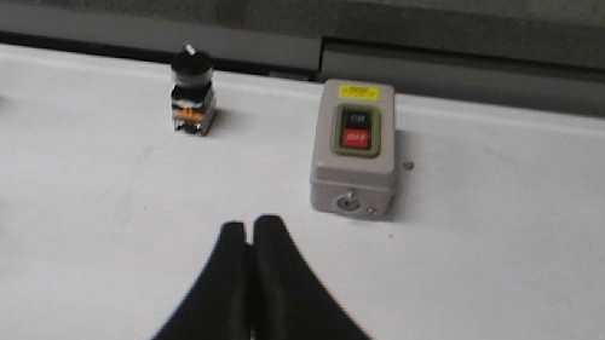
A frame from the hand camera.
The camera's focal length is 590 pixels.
> For my lab report, what is the width of the grey control box? (in mm) A rough figure will do. Just the number.
56
> Along the viewing direction, how far away is the grey control box? (in mm) A rough figure will do. Just the number.
419
